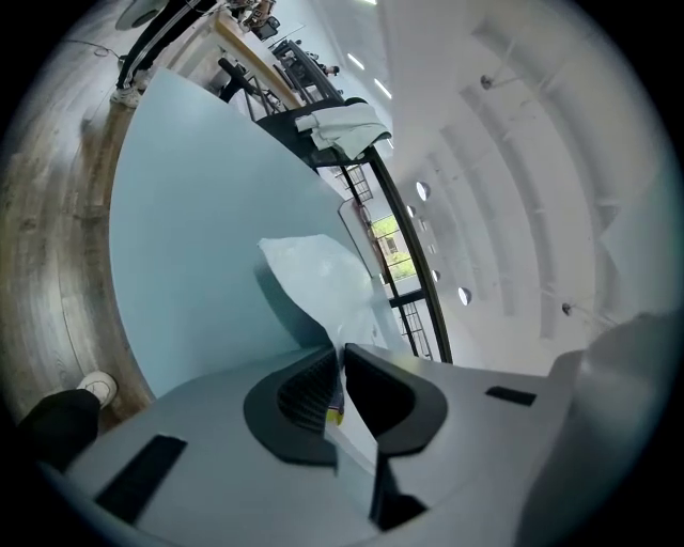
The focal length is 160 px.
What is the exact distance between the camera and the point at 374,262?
21.56 inches

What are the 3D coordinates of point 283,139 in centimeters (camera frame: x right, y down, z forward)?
(-27.2, -62.4, 62.9)

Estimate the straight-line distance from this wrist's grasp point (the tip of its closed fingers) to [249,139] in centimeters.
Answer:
27.0

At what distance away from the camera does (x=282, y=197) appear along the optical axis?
0.206 metres

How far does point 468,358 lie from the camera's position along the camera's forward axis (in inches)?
131.37

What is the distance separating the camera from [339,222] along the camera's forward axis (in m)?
0.439

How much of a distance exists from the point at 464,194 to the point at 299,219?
536.2cm

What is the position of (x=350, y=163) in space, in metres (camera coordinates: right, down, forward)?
(0.045, -0.480, 0.661)

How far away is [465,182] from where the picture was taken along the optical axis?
133.90 inches

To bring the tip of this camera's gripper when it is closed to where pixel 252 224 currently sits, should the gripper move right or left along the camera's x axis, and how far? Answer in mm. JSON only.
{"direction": "left", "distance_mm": 91}

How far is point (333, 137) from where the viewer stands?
1.986ft

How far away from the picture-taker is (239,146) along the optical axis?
0.146m

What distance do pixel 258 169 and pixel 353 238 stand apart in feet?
1.207

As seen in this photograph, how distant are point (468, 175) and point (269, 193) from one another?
511.5 centimetres

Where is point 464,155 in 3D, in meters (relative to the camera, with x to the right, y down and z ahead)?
(3.137, -2.863, 2.951)

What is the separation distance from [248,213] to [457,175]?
214.30 inches

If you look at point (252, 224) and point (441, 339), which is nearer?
point (252, 224)

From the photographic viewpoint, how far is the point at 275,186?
0.643ft

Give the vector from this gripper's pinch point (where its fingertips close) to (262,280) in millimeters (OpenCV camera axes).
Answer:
(-77, -43, 23)

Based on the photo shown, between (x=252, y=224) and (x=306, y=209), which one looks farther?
(x=306, y=209)

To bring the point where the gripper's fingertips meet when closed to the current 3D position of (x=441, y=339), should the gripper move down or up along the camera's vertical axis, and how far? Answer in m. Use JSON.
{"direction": "down", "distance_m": 0.411}

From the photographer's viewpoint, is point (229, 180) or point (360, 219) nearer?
point (229, 180)

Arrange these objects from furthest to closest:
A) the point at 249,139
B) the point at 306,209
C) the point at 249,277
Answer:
the point at 306,209 > the point at 249,139 > the point at 249,277

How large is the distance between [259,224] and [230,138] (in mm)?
116

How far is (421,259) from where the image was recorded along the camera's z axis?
870mm

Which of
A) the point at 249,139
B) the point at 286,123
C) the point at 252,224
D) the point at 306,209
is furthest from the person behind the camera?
the point at 286,123

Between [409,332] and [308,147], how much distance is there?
1215mm
